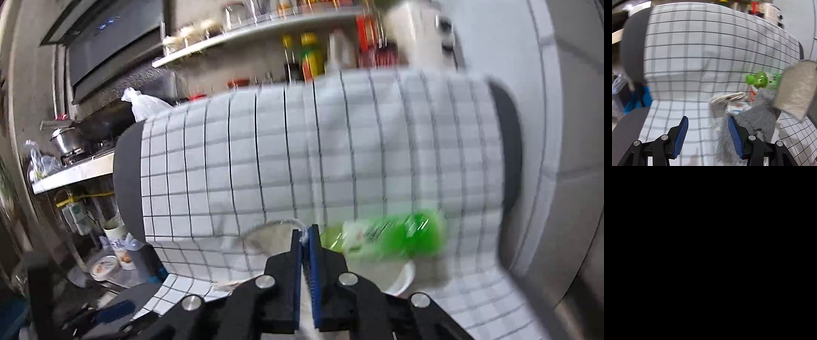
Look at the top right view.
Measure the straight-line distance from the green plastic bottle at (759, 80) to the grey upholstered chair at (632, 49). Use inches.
roughly 17 inches
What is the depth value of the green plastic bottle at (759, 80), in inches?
roughly 12 inches
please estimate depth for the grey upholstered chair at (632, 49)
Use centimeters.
roughly 21 centimeters
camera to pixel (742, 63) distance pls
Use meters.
roughly 0.31 meters
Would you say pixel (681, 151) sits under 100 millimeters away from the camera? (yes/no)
no
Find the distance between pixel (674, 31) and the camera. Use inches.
roughly 9 inches
